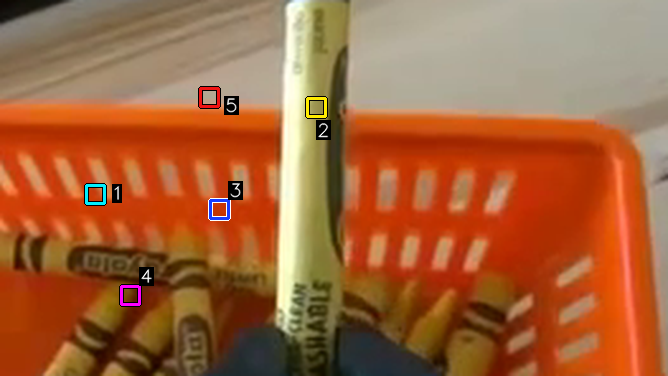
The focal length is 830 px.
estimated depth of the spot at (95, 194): 16 centimetres
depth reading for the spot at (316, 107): 10 centimetres
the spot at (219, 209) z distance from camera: 16 centimetres
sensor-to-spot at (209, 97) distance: 21 centimetres
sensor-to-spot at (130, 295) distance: 18 centimetres
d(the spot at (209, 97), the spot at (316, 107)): 12 centimetres
